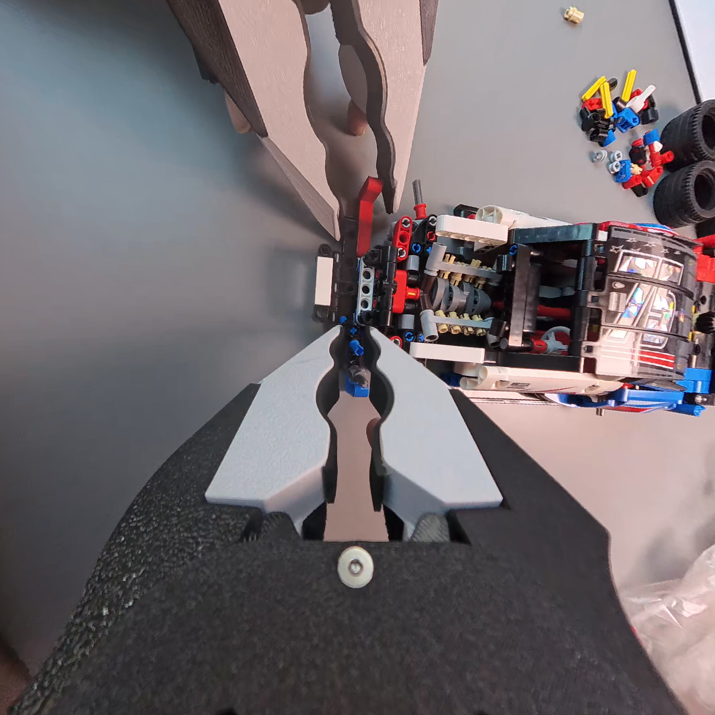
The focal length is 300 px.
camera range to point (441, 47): 18.8 cm
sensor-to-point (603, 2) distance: 21.7 cm
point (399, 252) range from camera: 16.1 cm
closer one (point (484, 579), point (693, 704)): point (484, 579)
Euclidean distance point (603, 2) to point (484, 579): 37.3 cm
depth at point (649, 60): 23.1 cm
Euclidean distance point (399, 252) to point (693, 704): 41.6 cm
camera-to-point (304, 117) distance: 12.1 cm
